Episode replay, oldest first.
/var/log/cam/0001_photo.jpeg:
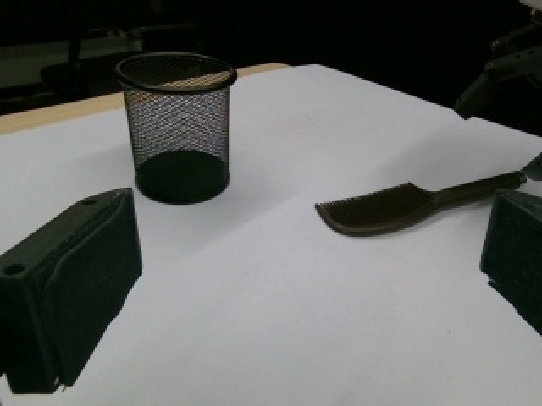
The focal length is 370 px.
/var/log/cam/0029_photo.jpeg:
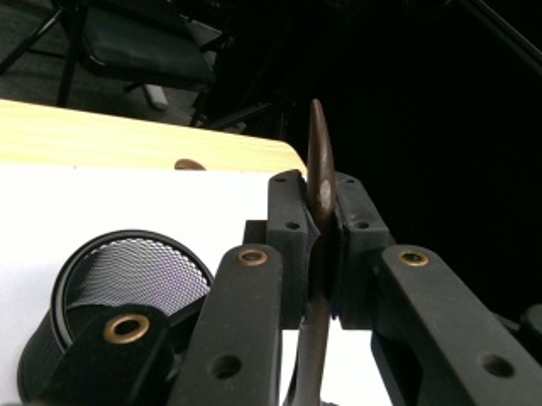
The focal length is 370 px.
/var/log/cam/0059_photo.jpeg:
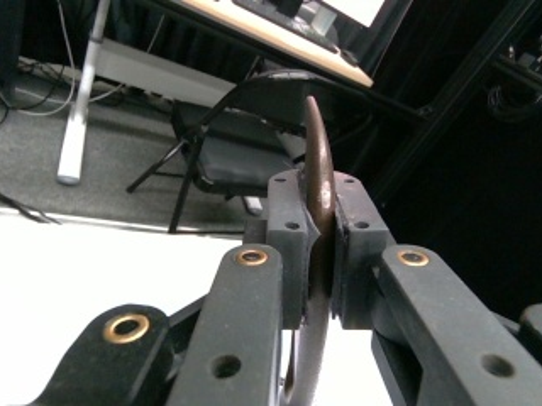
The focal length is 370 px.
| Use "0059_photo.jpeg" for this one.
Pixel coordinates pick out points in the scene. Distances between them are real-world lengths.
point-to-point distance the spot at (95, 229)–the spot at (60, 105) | 1.470m |
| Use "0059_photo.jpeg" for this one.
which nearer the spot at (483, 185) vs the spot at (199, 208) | the spot at (483, 185) |
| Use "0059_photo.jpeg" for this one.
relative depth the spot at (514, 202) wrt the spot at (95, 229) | 0.672m |
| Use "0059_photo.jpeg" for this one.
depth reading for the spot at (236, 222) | 1.541m |
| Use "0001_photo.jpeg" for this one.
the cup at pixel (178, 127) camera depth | 0.268m |
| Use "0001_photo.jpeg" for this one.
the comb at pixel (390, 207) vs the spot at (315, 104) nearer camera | the comb at pixel (390, 207) |
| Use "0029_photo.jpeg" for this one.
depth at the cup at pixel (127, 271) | 0.231m |
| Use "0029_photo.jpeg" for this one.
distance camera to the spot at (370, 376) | 0.399m |
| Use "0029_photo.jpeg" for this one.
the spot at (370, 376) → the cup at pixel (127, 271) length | 0.299m |
